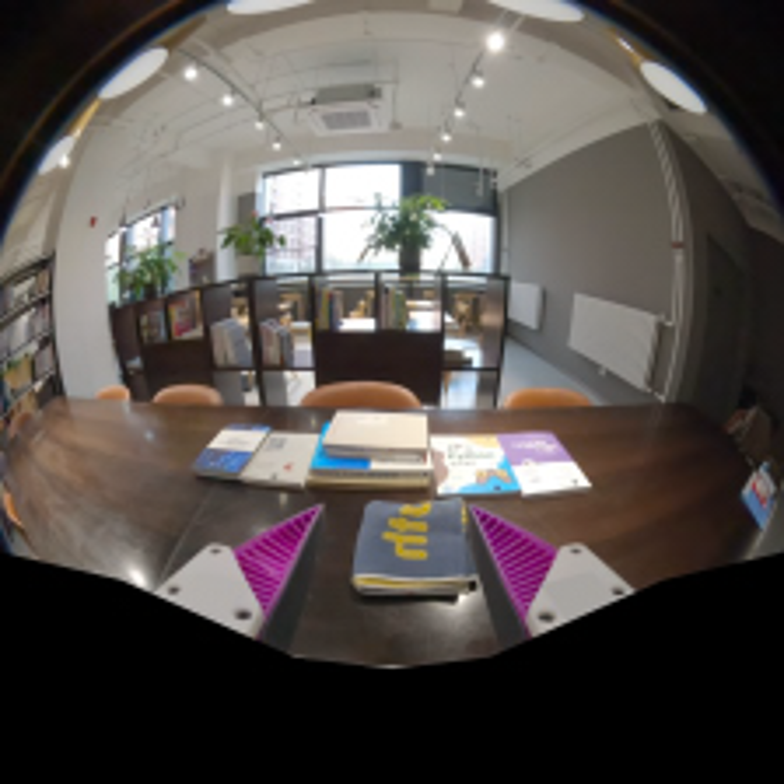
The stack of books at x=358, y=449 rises 9 centimetres from the table.
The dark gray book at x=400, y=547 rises 5 centimetres from the table.
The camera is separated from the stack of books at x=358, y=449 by 64 centimetres.
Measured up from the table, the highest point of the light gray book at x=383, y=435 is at 9 centimetres.
